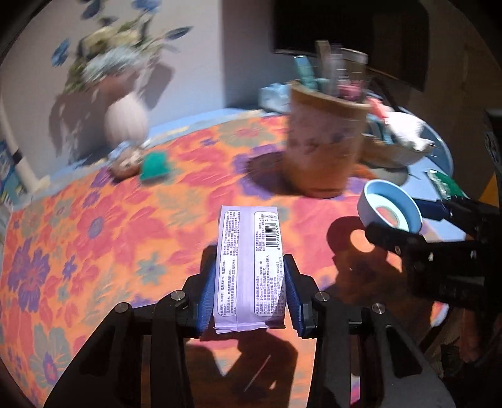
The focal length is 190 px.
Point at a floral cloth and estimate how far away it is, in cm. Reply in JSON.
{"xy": [91, 247], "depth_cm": 17.7}
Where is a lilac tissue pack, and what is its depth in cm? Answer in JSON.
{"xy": [250, 289], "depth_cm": 9.7}
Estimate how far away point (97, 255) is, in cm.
17.1
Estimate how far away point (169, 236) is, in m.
0.191
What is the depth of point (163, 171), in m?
0.247
